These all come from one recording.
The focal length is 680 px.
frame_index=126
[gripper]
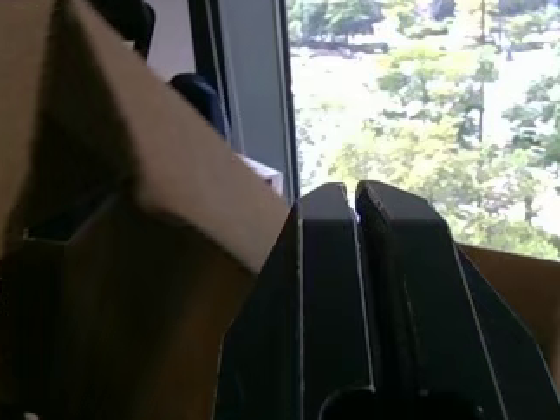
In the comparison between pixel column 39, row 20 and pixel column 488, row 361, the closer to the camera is pixel column 488, row 361.
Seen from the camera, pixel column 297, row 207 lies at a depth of 0.08 meters.
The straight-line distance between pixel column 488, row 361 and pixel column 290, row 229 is 0.03 meters.
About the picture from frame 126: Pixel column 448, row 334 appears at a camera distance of 0.07 meters.
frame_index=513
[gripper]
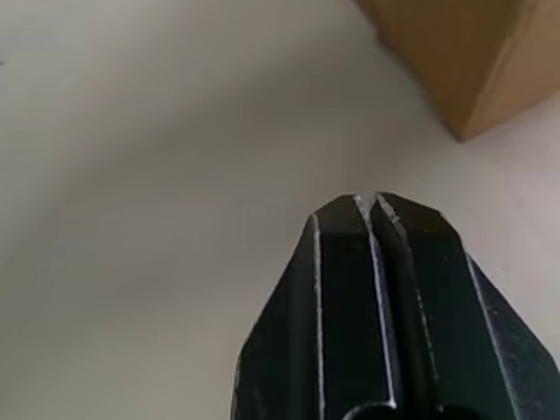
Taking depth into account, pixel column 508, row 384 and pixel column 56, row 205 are 0.14 meters apart.
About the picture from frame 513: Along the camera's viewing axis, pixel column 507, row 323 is 0.07 meters out.
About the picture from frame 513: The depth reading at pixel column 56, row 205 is 0.18 meters.
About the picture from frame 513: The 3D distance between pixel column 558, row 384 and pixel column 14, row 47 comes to 0.18 meters.
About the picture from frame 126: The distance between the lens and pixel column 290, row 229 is 0.08 meters.
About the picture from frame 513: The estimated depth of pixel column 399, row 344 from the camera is 0.07 meters.
